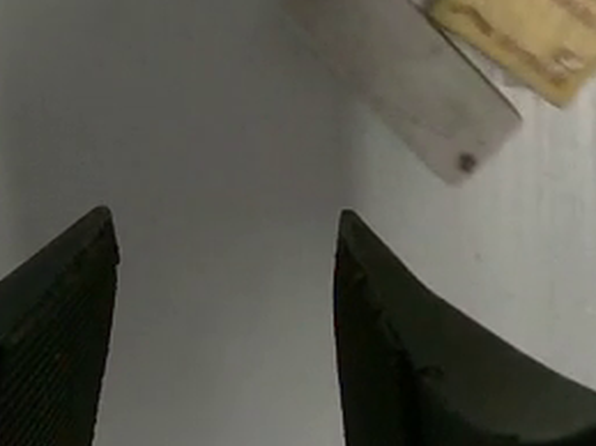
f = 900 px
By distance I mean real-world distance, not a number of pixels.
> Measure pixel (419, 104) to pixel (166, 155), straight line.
2.3 inches
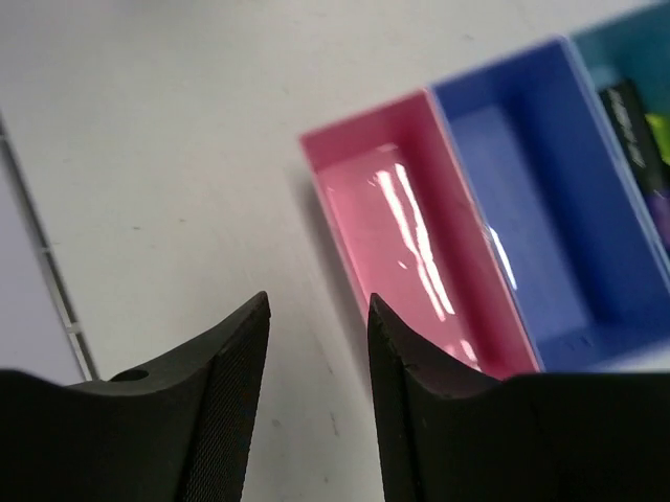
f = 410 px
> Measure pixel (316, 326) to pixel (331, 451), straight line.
3.3 inches
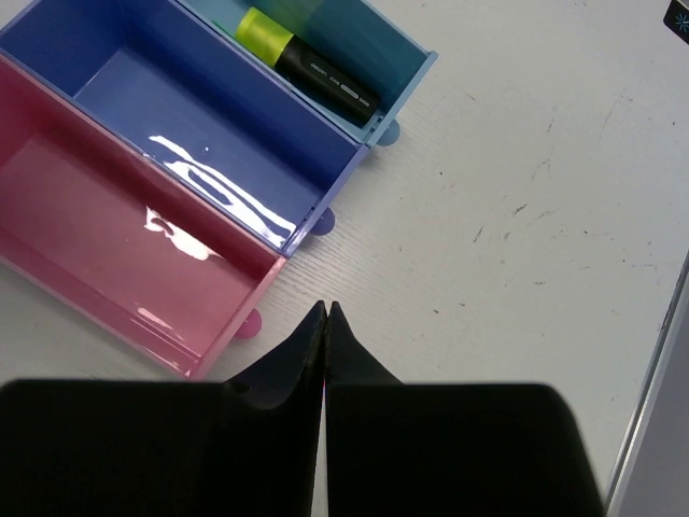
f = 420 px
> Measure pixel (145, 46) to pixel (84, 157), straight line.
3.2 inches
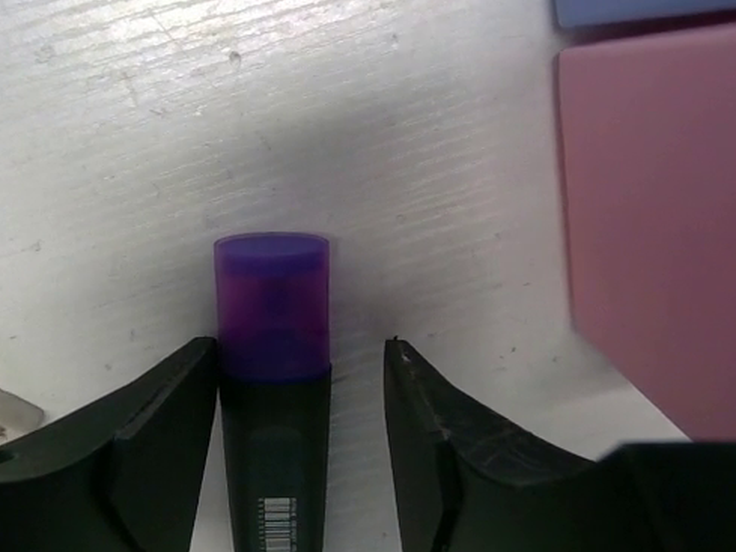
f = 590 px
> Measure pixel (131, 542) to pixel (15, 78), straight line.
3.9 inches
